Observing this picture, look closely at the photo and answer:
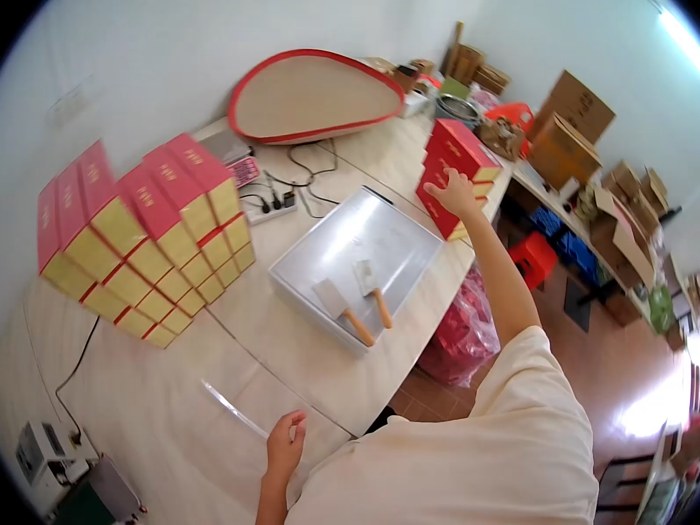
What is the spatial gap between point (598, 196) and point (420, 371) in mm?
1521

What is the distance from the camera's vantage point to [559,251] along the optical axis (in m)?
2.002

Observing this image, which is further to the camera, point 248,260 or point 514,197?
point 514,197

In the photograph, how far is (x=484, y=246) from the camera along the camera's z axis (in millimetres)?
379

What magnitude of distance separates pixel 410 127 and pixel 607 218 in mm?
1393

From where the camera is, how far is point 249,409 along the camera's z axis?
588mm

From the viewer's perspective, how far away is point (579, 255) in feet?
6.428

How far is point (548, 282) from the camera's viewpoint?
1934mm

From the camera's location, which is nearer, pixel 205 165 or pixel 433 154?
pixel 205 165

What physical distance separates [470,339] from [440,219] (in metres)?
0.497

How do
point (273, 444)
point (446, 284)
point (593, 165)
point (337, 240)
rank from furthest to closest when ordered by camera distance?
point (593, 165), point (446, 284), point (337, 240), point (273, 444)

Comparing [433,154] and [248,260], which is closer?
[248,260]

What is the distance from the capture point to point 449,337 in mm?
1058

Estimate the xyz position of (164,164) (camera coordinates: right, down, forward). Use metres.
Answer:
(-0.417, -0.218, 0.470)

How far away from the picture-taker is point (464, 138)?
736mm

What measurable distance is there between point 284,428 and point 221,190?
1.506 feet

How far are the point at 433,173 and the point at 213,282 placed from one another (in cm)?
79.8

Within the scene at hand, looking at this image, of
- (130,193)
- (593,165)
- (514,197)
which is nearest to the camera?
(130,193)

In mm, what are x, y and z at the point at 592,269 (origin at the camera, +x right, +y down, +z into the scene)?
(2428, 63, 1892)

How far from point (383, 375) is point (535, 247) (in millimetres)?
1461

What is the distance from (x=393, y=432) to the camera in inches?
12.90

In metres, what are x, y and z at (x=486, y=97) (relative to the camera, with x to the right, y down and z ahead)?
(1.166, -1.435, 1.792)

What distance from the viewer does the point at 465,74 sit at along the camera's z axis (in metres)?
2.569
